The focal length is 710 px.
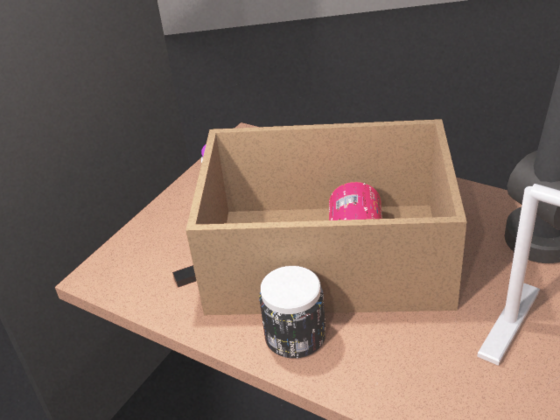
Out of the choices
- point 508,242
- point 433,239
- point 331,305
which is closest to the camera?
point 433,239

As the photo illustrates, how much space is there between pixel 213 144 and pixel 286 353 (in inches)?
14.31

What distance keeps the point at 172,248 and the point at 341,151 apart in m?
0.330

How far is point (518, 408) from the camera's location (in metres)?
0.911

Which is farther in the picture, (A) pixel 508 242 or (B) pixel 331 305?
(A) pixel 508 242

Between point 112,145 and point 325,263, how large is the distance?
64.5 centimetres

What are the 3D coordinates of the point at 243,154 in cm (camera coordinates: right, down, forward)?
(-6.1, -9.4, 119.5)

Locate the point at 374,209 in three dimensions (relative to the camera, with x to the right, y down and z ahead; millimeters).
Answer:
(149, -1, 1126)

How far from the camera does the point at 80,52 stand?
1314mm

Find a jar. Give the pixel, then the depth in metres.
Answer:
(292, 311), 0.943 metres

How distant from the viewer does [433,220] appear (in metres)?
0.953

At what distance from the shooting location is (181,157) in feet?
5.499

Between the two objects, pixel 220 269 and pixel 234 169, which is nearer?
pixel 220 269

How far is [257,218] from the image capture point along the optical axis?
4.111 ft

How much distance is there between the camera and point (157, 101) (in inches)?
60.78

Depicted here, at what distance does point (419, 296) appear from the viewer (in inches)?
40.75

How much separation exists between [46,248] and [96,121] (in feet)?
0.873

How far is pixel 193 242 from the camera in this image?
99.2 centimetres
